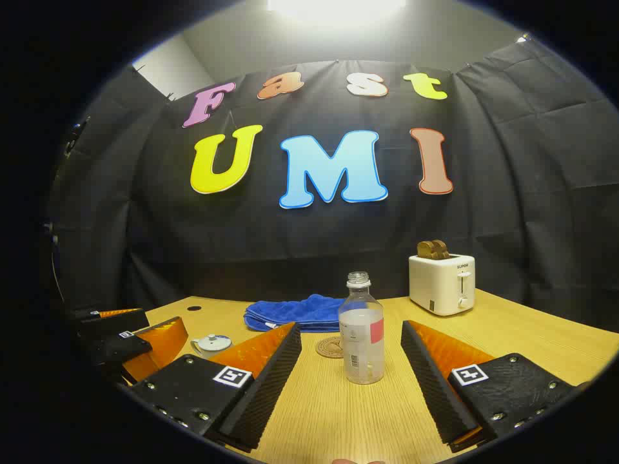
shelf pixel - No shelf in view.
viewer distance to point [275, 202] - 68.8 centimeters.
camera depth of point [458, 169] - 57.8 centimeters.
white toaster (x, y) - [442, 282]
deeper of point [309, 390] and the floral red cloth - No floral red cloth visible.
